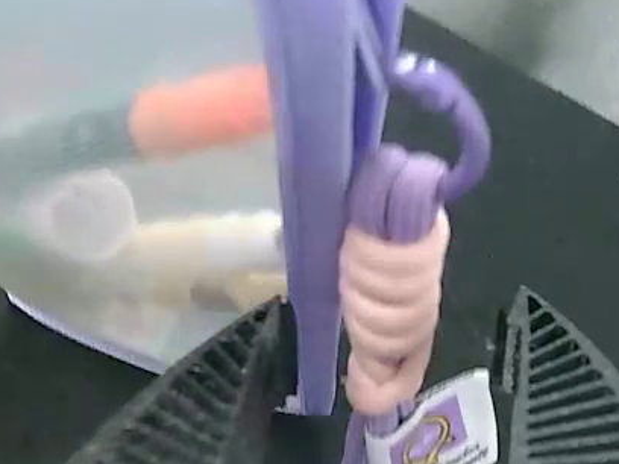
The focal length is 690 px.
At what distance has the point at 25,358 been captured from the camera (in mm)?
246

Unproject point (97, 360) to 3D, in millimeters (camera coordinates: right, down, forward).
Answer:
(-74, 45, 248)

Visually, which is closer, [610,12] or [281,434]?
[281,434]

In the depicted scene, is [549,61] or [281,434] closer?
[281,434]

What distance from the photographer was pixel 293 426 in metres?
0.240

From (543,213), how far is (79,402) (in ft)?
0.712

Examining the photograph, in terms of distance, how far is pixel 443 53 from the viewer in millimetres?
393

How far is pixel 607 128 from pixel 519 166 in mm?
70

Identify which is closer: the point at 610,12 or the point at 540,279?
the point at 540,279

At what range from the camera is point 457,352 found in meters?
0.268

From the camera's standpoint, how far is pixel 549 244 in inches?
12.19

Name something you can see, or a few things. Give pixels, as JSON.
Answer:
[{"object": "orange pen", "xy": [176, 112]}]

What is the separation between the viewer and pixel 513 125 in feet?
1.183

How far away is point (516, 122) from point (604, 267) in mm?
97

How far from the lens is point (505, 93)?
377mm

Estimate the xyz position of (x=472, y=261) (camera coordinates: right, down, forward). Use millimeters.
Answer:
(71, 13, 298)

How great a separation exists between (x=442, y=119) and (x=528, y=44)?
222 millimetres

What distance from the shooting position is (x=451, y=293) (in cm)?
28.6
